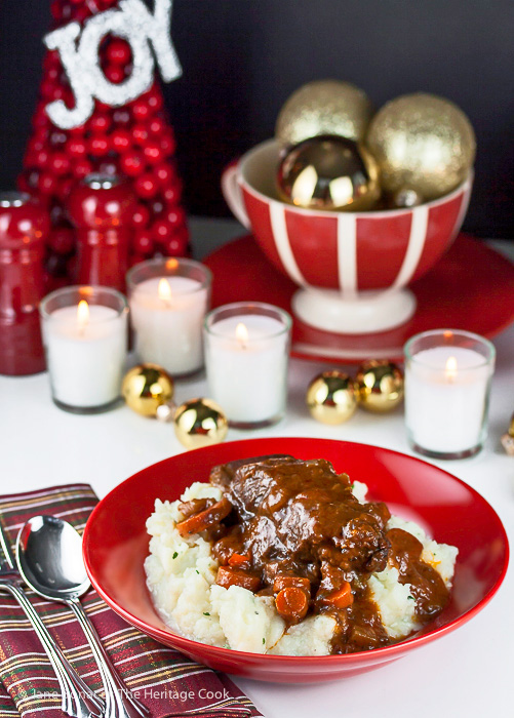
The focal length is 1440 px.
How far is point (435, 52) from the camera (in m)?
1.012
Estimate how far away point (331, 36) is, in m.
1.024
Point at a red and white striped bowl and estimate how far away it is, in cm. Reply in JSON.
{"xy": [341, 234], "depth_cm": 88.5}
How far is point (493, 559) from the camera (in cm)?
70.7
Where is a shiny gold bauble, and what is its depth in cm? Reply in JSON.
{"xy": [422, 145], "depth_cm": 89.9}
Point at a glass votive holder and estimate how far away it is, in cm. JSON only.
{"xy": [447, 392], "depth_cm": 81.8}
